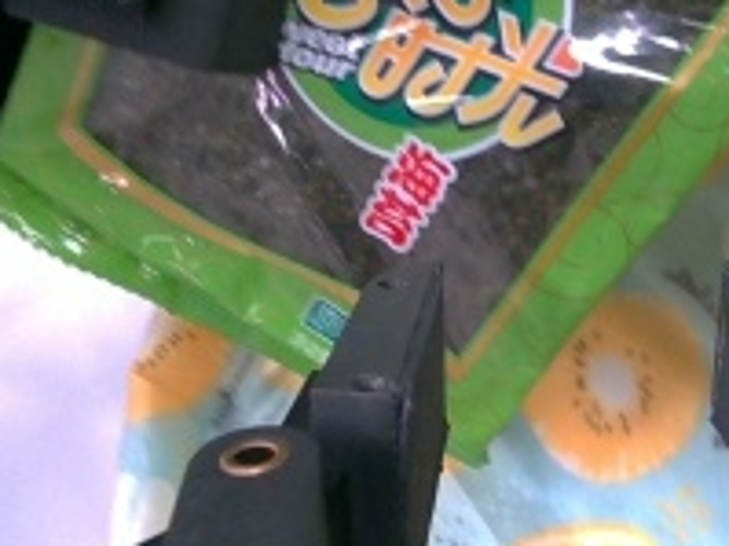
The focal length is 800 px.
distance from camera to the point at (602,313) (cm): 20
depth of the point at (269,148) (cm): 15
the point at (269,148)–the point at (642,38) distance (cm): 7
the point at (602,313) distance from the point at (459,485) (cm): 6
the point at (53,108) z-depth (cm): 15
depth margin the point at (9,474) over the point at (459,485) (cm): 9
camera proximity the point at (642,38) vs the point at (492,265): point at (642,38)
